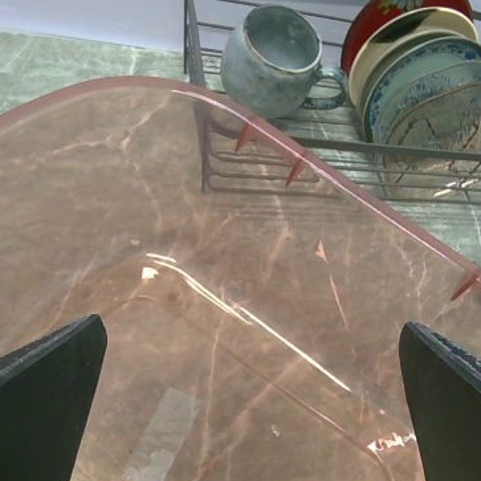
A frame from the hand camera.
required lateral move for the rack at pixel (378, 149) ... right
the bin at pixel (247, 255) horizontal side vs hand ... left
TCP to the bin at pixel (247, 255) along tool axis (centimeters) ... 20.0
